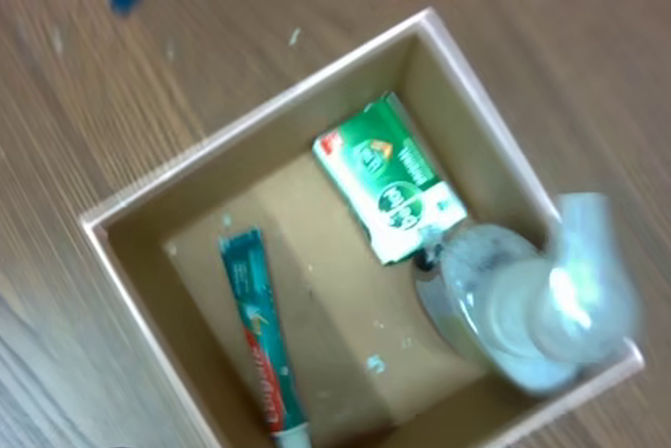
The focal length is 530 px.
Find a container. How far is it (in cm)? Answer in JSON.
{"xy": [411, 409], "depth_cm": 33.6}
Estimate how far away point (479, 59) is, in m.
0.339
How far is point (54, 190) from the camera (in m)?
0.350
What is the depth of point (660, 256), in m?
0.333
